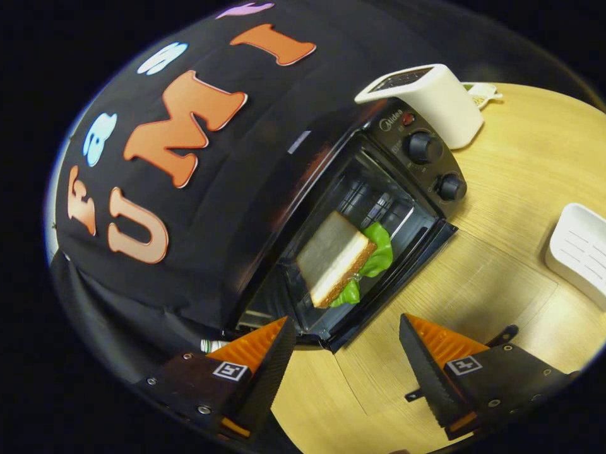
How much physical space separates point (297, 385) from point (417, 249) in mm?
373

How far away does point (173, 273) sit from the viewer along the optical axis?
69.1 centimetres

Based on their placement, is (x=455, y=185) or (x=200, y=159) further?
(x=200, y=159)

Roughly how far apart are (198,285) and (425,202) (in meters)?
0.843

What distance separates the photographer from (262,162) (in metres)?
0.577

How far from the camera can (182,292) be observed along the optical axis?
739mm

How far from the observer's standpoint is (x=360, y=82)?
1.611 ft

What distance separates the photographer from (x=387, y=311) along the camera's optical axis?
9.58 inches

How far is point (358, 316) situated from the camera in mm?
245

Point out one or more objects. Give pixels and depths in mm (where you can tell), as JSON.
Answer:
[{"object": "white ribbed tray", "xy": [592, 255]}, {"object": "white boxy appliance", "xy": [432, 101], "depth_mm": 192}, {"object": "black toaster oven", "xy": [419, 157], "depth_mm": 147}, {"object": "wooden table", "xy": [519, 189]}]

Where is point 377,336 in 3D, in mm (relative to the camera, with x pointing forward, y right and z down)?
(234, 96, 174)

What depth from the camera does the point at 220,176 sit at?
56.7 centimetres

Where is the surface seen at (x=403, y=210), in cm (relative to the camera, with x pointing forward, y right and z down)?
(25.4, 13.4, -2.6)

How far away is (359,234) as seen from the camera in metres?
0.210

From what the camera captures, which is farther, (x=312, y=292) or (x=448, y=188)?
(x=312, y=292)

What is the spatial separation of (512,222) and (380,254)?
0.579 ft

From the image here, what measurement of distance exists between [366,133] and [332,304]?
201 mm

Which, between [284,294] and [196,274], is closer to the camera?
[284,294]
